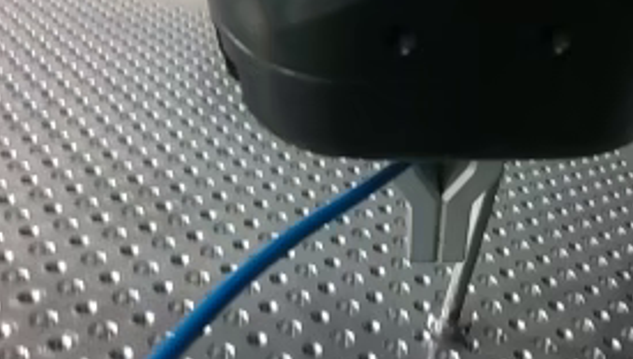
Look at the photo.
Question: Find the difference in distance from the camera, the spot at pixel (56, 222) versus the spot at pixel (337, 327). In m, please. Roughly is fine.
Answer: 0.04 meters

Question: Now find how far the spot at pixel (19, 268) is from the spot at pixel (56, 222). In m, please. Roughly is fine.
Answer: 0.04 meters

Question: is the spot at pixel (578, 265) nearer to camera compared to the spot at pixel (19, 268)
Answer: No

